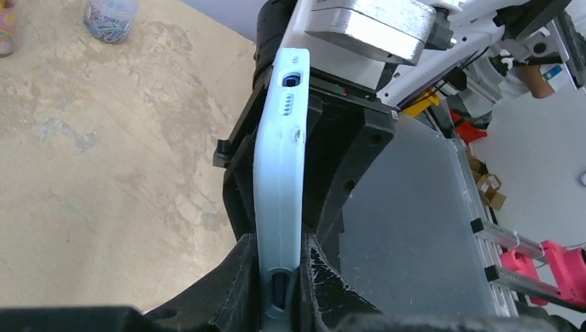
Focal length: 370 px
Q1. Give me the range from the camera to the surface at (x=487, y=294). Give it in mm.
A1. approximately 718mm

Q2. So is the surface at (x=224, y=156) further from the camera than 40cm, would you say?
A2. nope

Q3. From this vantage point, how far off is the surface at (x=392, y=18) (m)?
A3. approximately 0.148m

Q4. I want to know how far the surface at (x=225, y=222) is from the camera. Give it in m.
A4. approximately 0.471m

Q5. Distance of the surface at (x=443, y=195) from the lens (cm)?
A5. approximately 82.2cm

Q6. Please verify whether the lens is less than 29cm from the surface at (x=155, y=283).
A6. nope

